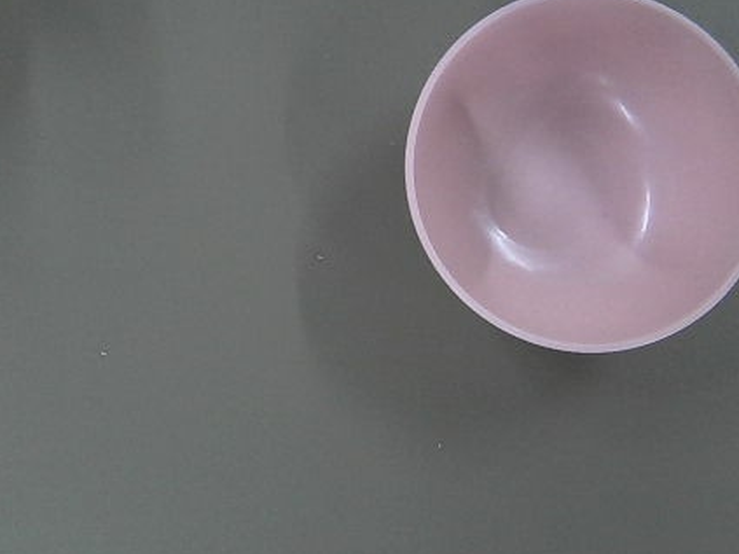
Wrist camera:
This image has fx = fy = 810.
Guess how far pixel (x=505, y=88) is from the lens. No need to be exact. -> approximately 34 cm
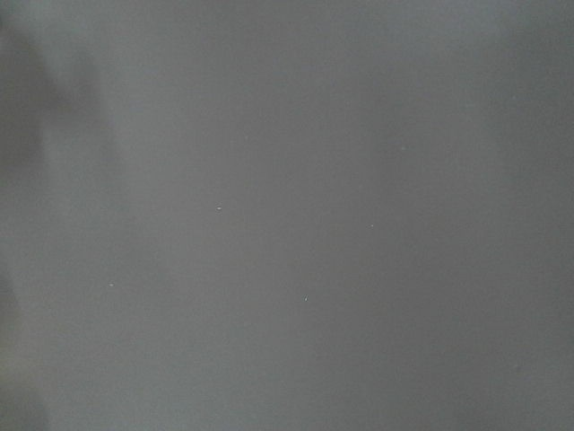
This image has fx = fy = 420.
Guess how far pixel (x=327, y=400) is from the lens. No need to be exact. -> approximately 31 cm
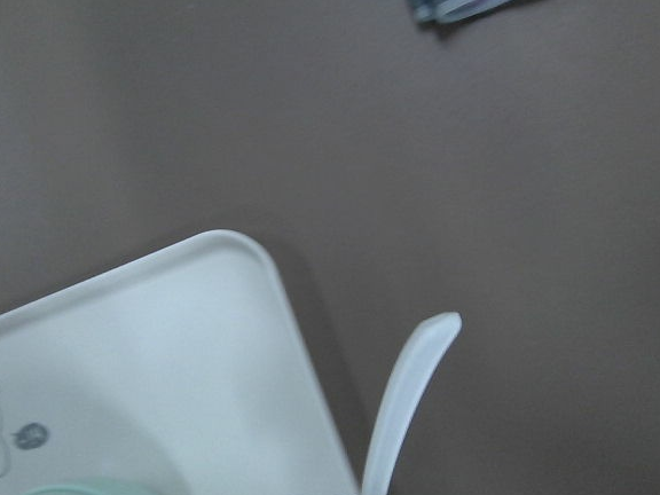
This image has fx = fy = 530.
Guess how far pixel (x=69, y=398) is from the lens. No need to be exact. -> approximately 33 cm
